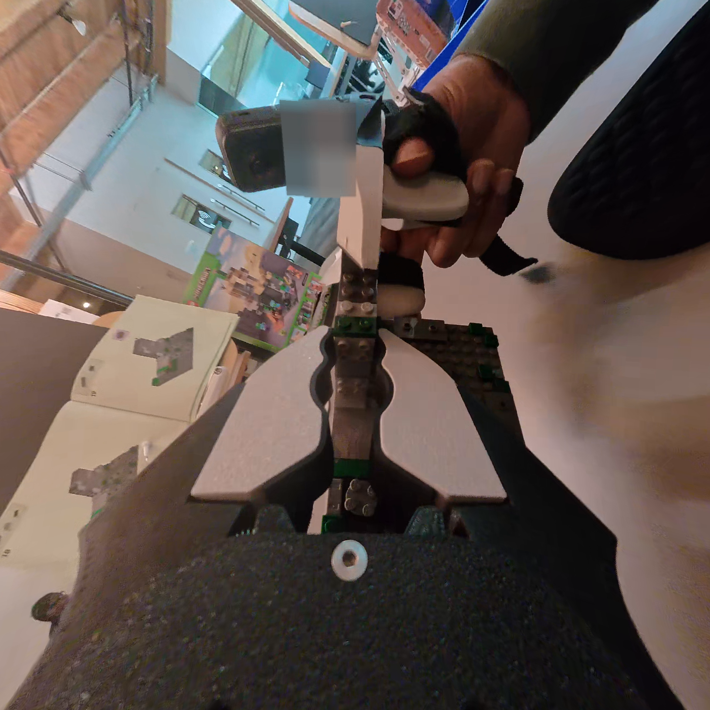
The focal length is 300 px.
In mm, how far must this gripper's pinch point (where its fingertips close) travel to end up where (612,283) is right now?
183

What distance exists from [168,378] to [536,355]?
0.477 metres

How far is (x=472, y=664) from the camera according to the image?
39mm

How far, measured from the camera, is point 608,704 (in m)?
0.037

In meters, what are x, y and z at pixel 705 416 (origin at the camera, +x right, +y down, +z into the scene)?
(0.167, 0.029, 0.142)

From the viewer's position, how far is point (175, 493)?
6.2 centimetres

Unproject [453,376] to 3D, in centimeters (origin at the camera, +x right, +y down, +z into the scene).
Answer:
(5.3, 1.2, 16.1)

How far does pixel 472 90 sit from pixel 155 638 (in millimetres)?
251

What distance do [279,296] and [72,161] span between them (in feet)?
17.317

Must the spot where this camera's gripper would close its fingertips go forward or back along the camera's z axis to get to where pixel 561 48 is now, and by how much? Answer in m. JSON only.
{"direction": "forward", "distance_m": 0.021}

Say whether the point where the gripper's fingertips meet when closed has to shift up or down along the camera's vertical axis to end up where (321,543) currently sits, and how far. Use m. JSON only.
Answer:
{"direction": "down", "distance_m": 0.042}

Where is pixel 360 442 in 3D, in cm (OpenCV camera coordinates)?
(0.3, 4.1, 13.7)

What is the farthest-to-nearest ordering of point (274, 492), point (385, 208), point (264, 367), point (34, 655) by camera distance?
point (34, 655), point (385, 208), point (264, 367), point (274, 492)

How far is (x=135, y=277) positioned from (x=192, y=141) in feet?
8.001

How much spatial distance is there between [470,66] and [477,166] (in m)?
0.061

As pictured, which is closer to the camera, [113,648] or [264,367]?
[113,648]

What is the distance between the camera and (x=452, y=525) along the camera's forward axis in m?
0.062

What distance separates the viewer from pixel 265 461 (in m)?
0.069

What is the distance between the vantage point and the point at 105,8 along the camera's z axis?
12.385 feet

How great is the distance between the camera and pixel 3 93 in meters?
2.997

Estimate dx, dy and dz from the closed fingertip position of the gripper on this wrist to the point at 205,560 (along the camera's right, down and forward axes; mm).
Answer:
(-23, 43, -95)

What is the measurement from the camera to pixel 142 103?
4.509 m

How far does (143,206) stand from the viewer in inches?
171.93

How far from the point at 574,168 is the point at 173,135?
6401mm

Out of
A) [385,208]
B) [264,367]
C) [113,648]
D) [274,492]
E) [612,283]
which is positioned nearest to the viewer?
[113,648]

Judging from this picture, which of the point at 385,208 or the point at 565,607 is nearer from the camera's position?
the point at 565,607

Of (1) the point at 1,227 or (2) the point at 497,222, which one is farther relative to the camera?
(1) the point at 1,227
